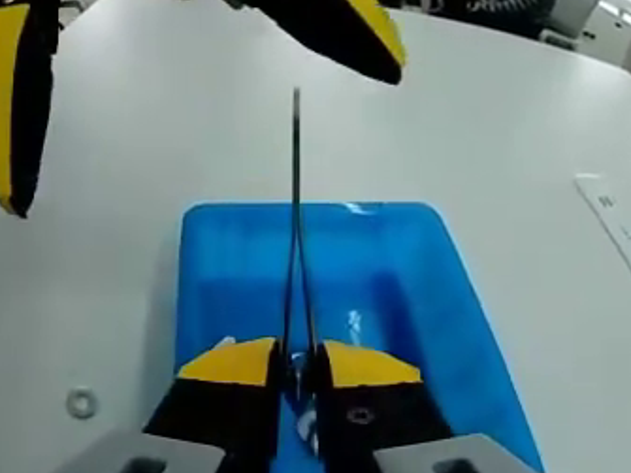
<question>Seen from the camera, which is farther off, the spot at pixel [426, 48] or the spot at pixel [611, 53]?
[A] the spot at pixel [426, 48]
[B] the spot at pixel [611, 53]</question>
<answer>[B] the spot at pixel [611, 53]</answer>
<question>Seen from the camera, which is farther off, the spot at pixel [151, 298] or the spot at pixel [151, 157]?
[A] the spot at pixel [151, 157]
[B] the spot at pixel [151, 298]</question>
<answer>[A] the spot at pixel [151, 157]</answer>
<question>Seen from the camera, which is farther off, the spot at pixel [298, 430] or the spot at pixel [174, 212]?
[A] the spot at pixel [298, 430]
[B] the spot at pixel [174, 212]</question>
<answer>[B] the spot at pixel [174, 212]</answer>
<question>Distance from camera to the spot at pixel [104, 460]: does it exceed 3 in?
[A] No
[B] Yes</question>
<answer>[A] No</answer>
